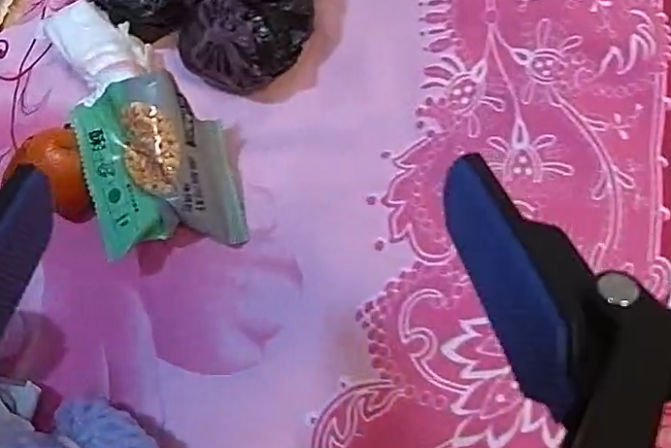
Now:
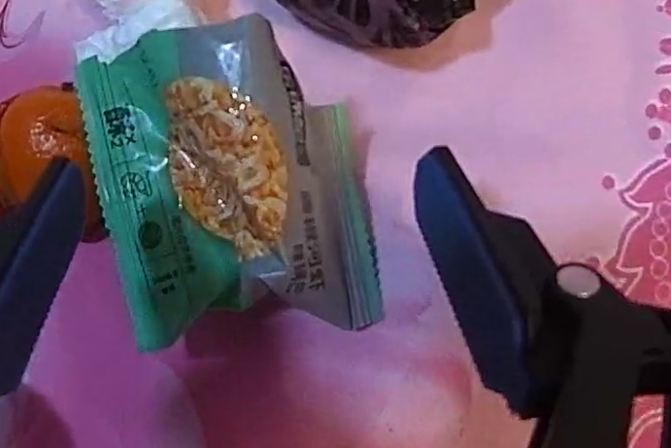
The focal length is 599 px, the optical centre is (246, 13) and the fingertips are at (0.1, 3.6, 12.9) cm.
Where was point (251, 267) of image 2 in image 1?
[166, 203]
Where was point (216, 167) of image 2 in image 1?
[145, 149]
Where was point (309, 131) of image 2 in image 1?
[196, 130]
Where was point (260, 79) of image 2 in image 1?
[165, 100]
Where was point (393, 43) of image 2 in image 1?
[250, 85]
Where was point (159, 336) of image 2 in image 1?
[119, 250]
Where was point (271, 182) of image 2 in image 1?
[170, 150]
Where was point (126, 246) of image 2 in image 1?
[101, 203]
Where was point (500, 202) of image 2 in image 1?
[317, 170]
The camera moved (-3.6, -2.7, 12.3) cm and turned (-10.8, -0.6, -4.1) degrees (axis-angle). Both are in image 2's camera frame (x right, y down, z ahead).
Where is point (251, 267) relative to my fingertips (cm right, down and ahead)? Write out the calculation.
In image 1: (166, 203)
Lens distortion: significant, but it mostly cancels in the depth
Corrected for the turn = (166, 203) rotated by (10.8, 0.6, 4.1) degrees = (167, 79)
Shift in y = 79 - 267 = -188 px
Pixels from centre = 79 - 13 = 66 px
Depth = (focal length * move down - pixels from centre * move ahead) / shift = (599 * (-2.7) - 66 * 12.3) / (-188) = (-1617.3 - 811.8) / (-188) = -2429.1 / (-188) = 12.9 cm
Right of the camera ≈ 0.1 cm
Down from the camera ≈ 5.8 cm
From the fingertips = (right, down, depth) - fingertips = (0.1, 5.8, 12.9) - (0.1, 3.6, 12.9) = (0.0, 2.2, 0.0) cm
Between the fingers? no
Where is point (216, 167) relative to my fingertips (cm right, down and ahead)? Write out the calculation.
In image 1: (145, 149)
Lens distortion: small
Corrected for the turn = (145, 149) rotated by (10.8, 0.6, 4.1) degrees = (148, 27)
Shift in y = 27 - 167 = -140 px
Pixels from centre = 27 - 13 = 14 px
Depth = (focal length * move down - pixels from centre * move ahead) / shift = (599 * (-2.7) - 14 * 12.3) / (-140) = (-1617.3 - 172.2) / (-140) = -1789.5 / (-140) = 12.8 cm
Right of the camera = (x - centre x) * depth / focal length = (216 - 246) * 12.8 / 599 = -0.6 cm
Down from the camera = (y - centre y) * depth / focal length = (167 - 13) * 12.8 / 599 = 3.3 cm
From the fingertips = (right, down, depth) - fingertips = (-0.6, 3.3, 12.8) - (0.1, 3.6, 12.9) = (-0.7, -0.3, -0.1) cm
Between the fingers? yes
